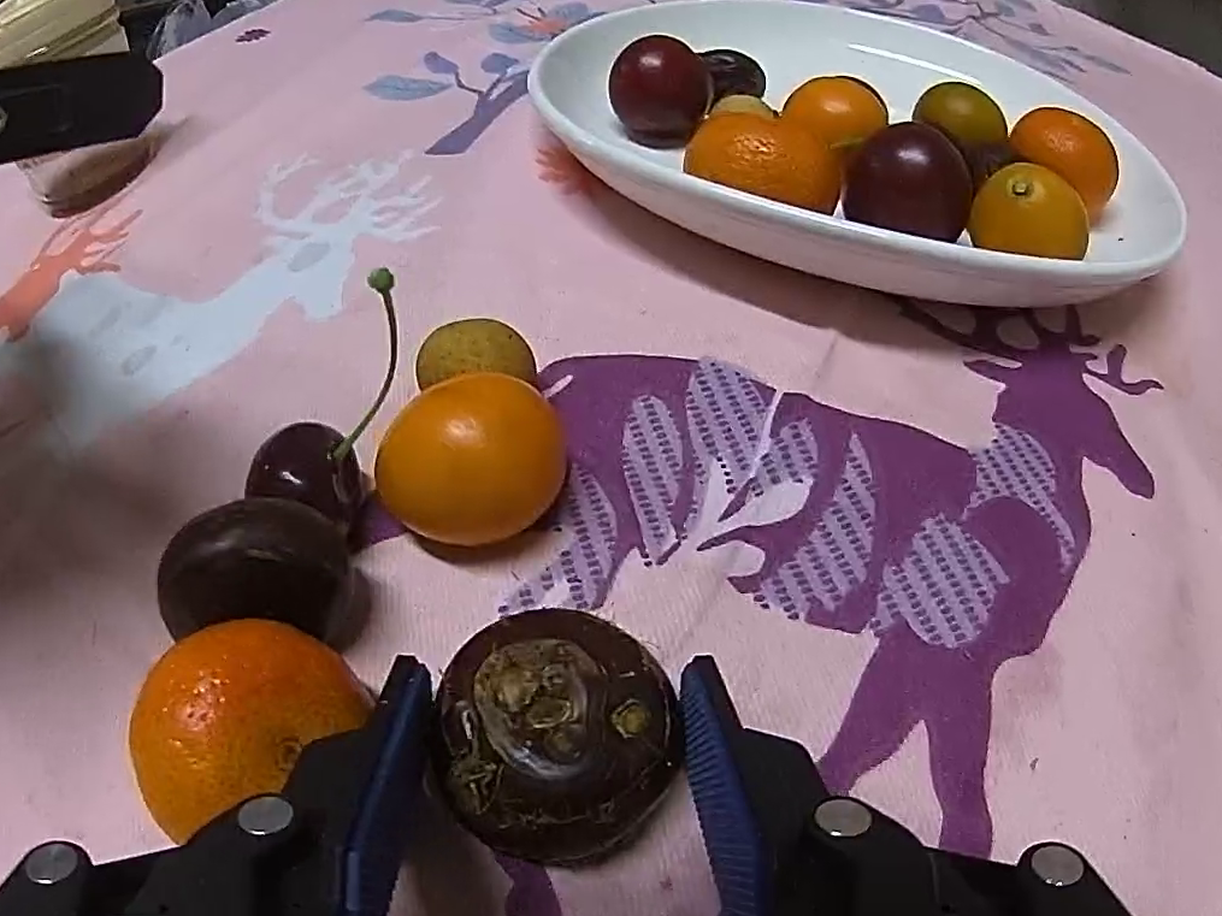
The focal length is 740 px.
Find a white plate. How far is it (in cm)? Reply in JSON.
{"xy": [803, 42], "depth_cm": 30.4}
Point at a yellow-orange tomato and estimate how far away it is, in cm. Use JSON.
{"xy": [468, 466], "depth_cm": 13.6}
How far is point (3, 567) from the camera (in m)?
0.158
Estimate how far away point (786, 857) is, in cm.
7.2
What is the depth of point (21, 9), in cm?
21.1
